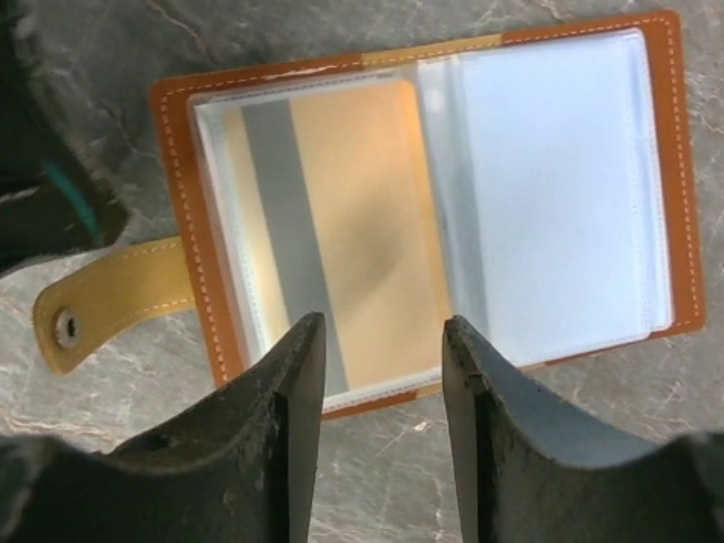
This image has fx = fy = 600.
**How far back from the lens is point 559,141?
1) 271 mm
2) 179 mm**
2

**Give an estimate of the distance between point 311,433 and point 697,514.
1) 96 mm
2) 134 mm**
1

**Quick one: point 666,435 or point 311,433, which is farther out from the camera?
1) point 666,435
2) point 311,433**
1

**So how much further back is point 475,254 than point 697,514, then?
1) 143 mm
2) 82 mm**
1

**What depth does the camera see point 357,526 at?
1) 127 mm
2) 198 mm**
2

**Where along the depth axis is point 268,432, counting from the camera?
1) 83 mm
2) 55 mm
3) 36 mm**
1

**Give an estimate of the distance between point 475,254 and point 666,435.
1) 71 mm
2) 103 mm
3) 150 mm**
2

